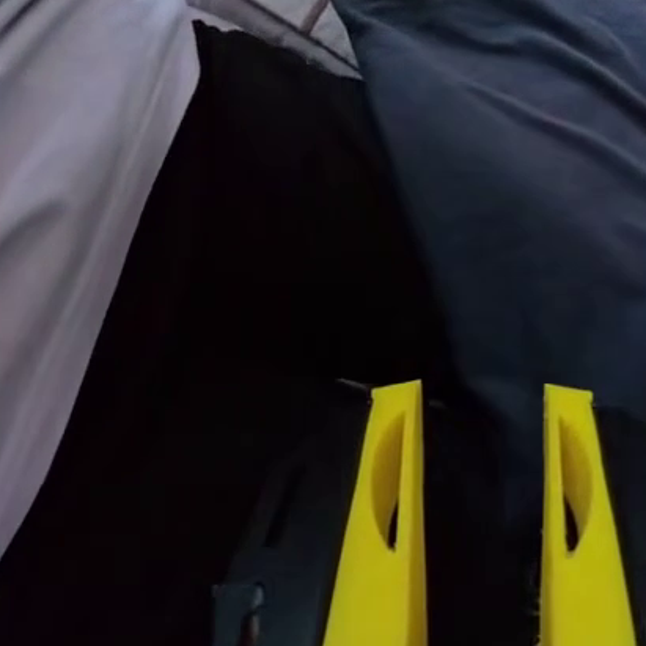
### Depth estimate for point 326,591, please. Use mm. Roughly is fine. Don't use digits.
sixty-eight millimetres

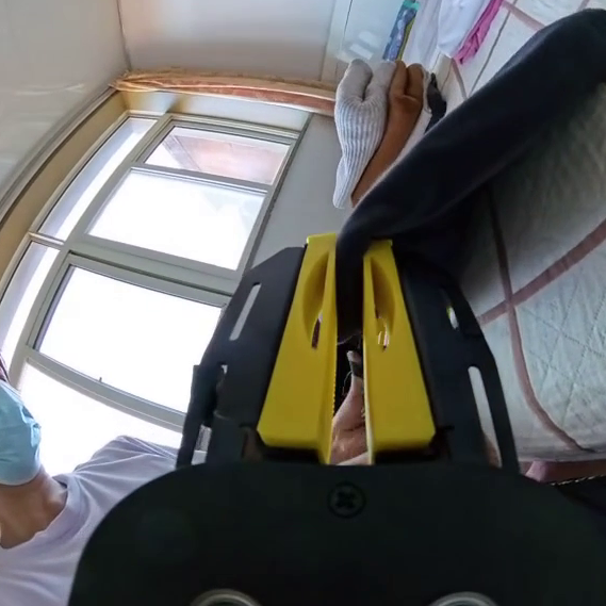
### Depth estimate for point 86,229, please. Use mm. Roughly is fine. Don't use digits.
one thousand five hundred forty-three millimetres

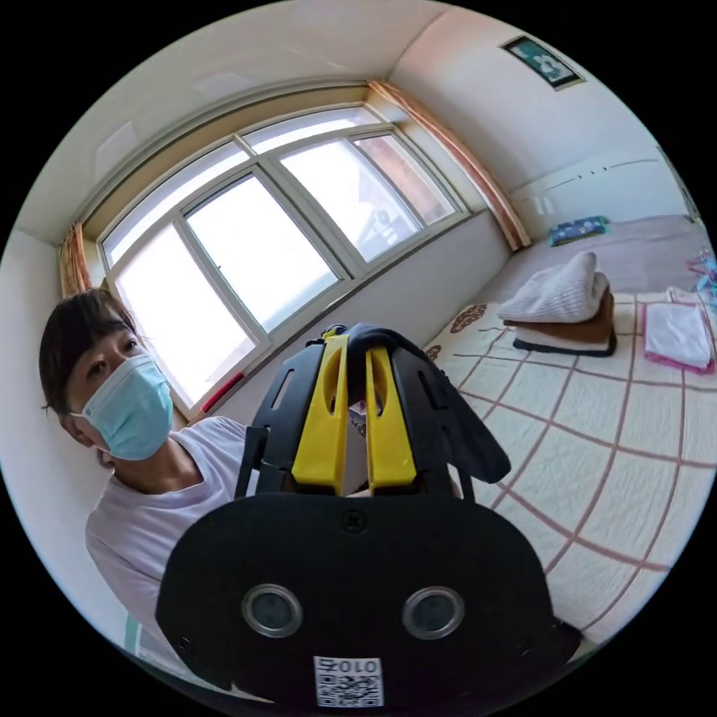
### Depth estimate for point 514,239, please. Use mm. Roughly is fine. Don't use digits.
one thousand two hundred seventy-three millimetres

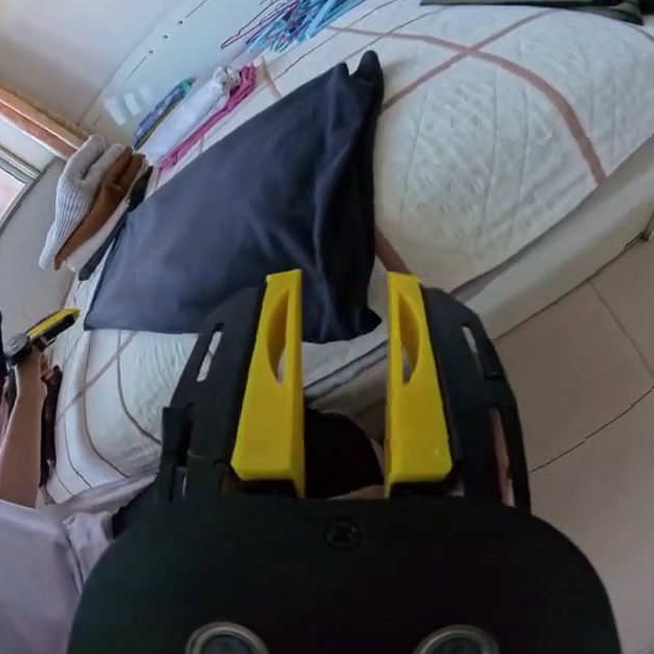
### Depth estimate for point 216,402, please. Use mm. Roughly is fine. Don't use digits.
seventy-five millimetres

